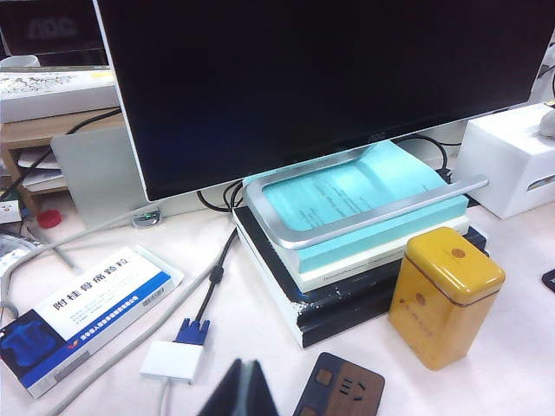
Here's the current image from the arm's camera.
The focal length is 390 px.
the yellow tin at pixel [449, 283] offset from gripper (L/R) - Right by 158 mm
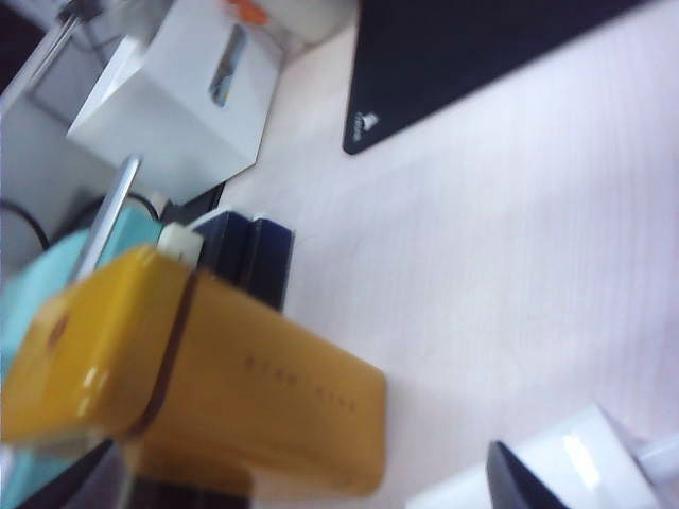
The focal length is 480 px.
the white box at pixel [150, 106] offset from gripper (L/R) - Left by 157 mm
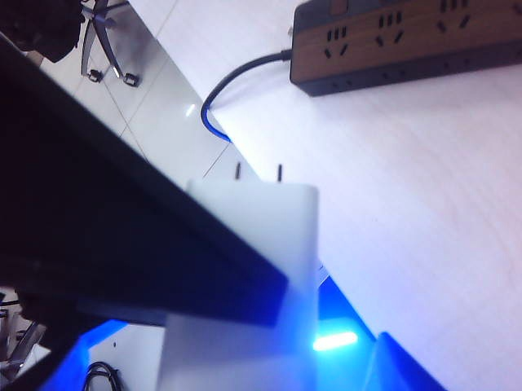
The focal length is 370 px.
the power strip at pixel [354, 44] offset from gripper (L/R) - Right by 71 mm
